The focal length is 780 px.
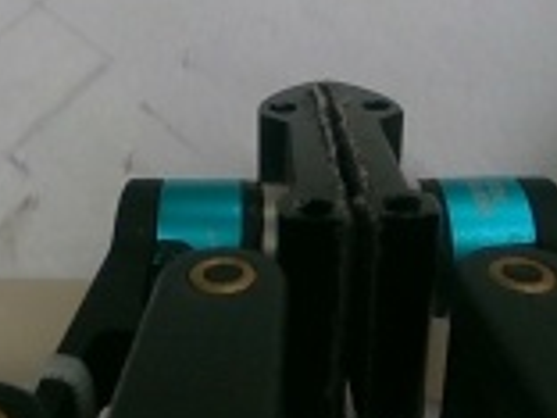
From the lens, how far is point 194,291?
6.7cm

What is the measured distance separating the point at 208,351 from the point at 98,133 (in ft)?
0.237

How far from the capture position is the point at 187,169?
120mm

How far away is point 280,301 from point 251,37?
0.245 feet

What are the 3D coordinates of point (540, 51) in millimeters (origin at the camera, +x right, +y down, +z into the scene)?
(43, -26, 128)

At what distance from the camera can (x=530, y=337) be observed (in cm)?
6.1

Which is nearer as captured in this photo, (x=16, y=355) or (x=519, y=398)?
(x=519, y=398)

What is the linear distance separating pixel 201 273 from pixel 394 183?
21mm

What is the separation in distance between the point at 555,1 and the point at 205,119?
6.3 centimetres

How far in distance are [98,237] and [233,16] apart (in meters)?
0.045

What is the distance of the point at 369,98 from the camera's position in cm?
9.5

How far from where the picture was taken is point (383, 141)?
0.085m

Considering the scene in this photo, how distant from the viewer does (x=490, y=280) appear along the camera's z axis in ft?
0.225

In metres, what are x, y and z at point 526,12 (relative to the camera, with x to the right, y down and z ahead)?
(0.042, -0.034, 0.131)

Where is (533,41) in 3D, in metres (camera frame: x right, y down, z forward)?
(0.042, -0.028, 0.129)

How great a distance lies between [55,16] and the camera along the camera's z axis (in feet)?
0.436

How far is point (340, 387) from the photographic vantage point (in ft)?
0.260

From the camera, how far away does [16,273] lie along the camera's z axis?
0.373 feet

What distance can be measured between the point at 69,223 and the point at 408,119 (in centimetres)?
5.5
